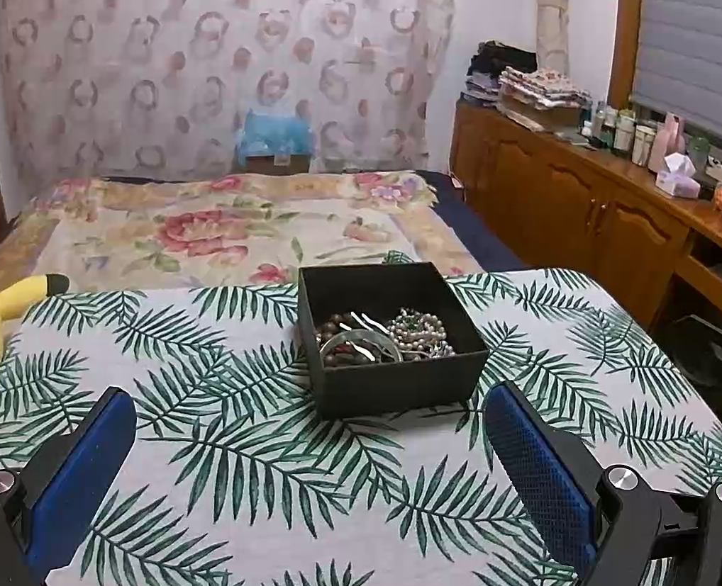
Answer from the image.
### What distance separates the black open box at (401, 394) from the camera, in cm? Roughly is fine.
32 centimeters

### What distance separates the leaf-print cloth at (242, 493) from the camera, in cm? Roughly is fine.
26 centimeters

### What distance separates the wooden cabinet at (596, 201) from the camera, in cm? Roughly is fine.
140 centimeters

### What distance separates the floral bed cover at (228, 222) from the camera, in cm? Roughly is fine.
120 centimeters

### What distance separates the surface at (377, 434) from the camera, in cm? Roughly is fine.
32 centimeters

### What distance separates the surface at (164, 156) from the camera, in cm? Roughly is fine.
194 centimeters

